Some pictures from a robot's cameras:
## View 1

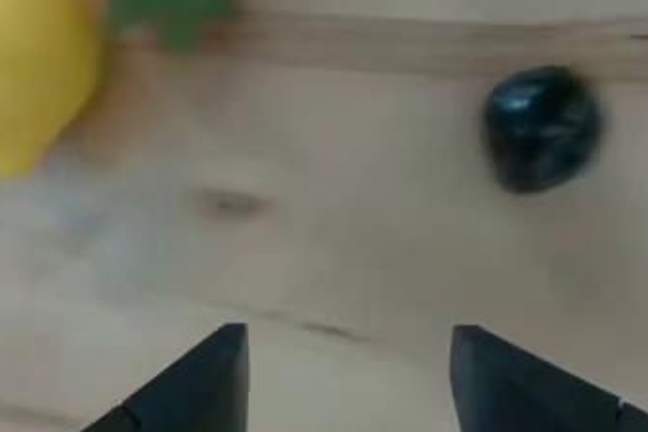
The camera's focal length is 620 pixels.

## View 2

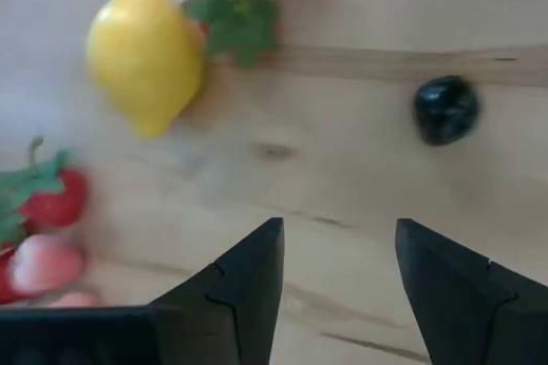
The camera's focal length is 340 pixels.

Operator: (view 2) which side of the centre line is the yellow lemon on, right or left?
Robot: Left.
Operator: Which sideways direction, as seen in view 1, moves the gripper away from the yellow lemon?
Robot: Right.
